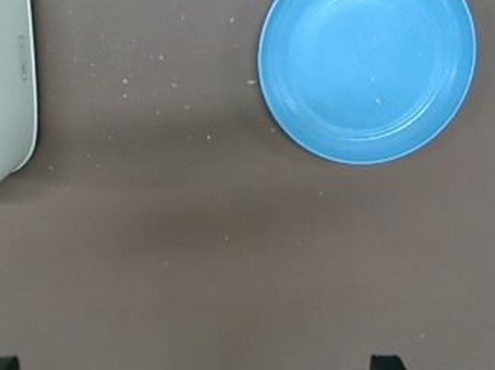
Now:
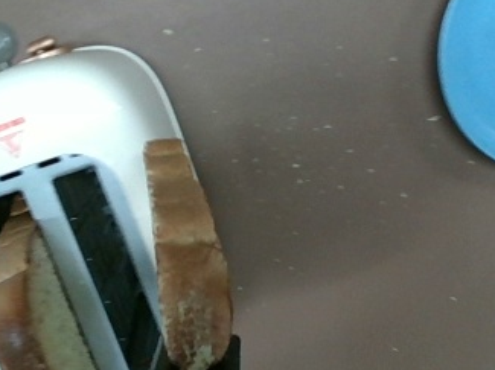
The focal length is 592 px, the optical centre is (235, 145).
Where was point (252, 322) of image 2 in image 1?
[54, 199]
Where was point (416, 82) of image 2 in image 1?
[245, 46]
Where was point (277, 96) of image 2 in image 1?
[126, 18]
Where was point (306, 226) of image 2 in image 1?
[120, 135]
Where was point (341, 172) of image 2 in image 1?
[162, 100]
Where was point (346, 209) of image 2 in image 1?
[157, 132]
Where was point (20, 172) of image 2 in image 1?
out of view
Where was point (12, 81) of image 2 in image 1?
out of view
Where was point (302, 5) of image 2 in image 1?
out of view
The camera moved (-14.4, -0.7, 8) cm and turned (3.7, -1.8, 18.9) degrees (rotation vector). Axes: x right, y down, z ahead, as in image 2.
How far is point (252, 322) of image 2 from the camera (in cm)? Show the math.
Match in image 1: (54, 199)
Lens distortion: small
Corrected for the turn = (54, 199) rotated by (-3.7, 1.8, -18.9) degrees = (105, 290)
Parallax in x = 105 - 252 = -147 px
Pixels from centre = 105 - 235 = -130 px
Depth = (focal length · move right - pixels from centre · move ahead) / parallax = (592 · (-14.4) - (-130) · 8) / (-147) = (-8524.8 - (-1040)) / (-147) = -7484.8 / (-147) = 50.9 cm
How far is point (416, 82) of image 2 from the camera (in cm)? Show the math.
Match in image 1: (245, 46)
Lens distortion: small
Corrected for the turn = (245, 46) rotated by (-3.7, 1.8, -18.9) degrees = (237, 83)
Parallax in x = 237 - 416 = -179 px
Pixels from centre = 237 - 235 = 2 px
Depth = (focal length · move right - pixels from centre · move ahead) / parallax = (592 · (-14.4) - 2 · 8) / (-179) = (-8524.8 - 16) / (-179) = -8540.8 / (-179) = 47.7 cm
